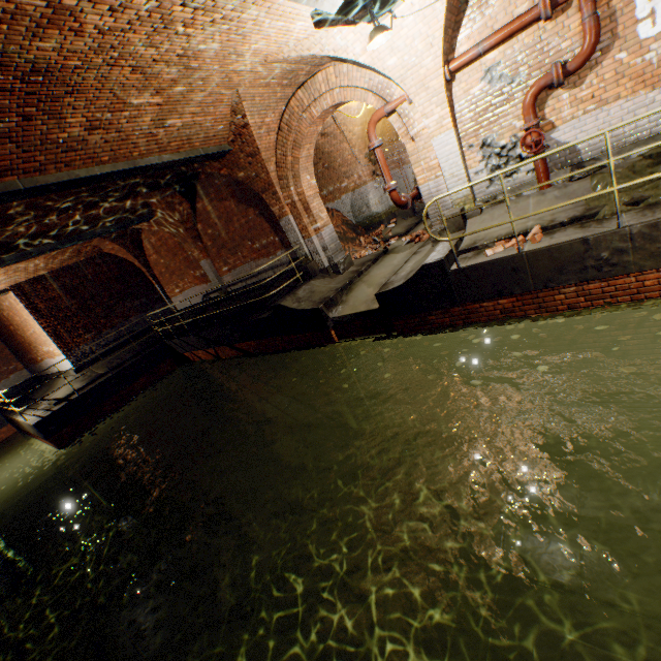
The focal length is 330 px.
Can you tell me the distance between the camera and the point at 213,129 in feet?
24.8

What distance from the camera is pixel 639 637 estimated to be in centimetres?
476

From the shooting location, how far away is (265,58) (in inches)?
239

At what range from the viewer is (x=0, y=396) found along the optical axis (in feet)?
61.7

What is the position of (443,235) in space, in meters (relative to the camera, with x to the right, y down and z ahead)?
(2.71, -2.27, 7.93)

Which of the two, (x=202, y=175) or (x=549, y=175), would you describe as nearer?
(x=549, y=175)

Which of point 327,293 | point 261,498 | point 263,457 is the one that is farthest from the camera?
point 263,457

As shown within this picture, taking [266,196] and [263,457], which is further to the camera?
[263,457]

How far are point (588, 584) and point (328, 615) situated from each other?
490cm

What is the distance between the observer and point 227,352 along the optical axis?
12023 millimetres

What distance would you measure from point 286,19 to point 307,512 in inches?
425

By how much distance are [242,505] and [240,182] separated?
10.5m

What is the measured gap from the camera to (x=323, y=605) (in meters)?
7.20

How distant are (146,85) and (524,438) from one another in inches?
382

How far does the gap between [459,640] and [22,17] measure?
1000 cm

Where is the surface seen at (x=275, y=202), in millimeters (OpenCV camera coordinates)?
(-1661, -3835, 9938)

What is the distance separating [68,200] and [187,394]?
348 inches

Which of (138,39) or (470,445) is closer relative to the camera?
(138,39)

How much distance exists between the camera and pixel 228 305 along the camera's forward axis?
13.4m

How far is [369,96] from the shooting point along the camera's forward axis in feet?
24.3

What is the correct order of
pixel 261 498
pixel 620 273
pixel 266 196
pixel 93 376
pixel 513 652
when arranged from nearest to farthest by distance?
pixel 620 273
pixel 513 652
pixel 266 196
pixel 261 498
pixel 93 376

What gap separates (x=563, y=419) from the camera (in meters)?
6.57

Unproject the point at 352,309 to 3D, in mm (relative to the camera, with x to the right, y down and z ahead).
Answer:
(555, -529, 8258)
